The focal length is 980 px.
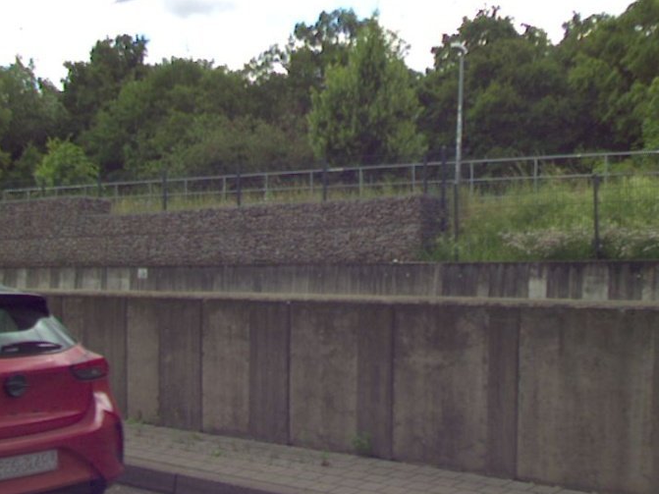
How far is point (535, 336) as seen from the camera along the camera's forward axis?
5751 mm

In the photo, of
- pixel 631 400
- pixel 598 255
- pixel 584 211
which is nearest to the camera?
pixel 631 400

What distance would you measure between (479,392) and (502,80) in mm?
40963

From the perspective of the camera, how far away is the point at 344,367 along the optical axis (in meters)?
6.61

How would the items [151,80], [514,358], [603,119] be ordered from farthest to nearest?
[151,80], [603,119], [514,358]

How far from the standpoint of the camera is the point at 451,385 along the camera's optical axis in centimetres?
616

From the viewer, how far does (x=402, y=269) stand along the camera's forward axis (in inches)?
670

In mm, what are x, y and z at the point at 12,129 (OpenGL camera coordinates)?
(-19762, 7137, -60042)

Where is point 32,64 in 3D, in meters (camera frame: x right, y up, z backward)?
(-21.11, 12.57, -68.66)

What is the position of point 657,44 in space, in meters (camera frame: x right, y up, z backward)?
(13.91, 8.37, -42.54)

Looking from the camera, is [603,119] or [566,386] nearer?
[566,386]

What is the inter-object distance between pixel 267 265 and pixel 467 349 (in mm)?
13170

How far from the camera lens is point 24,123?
203 ft

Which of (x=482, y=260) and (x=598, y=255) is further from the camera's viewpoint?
(x=482, y=260)

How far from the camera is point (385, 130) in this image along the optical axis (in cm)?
2731

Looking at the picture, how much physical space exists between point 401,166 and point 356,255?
11.1 m

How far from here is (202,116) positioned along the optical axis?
53.2 meters

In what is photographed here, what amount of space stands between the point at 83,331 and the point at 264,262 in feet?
51.3

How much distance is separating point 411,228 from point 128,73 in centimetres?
5035

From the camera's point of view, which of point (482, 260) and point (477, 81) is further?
point (477, 81)

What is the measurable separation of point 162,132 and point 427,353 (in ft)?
167

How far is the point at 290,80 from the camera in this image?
172 ft

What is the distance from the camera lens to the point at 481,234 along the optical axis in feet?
59.3
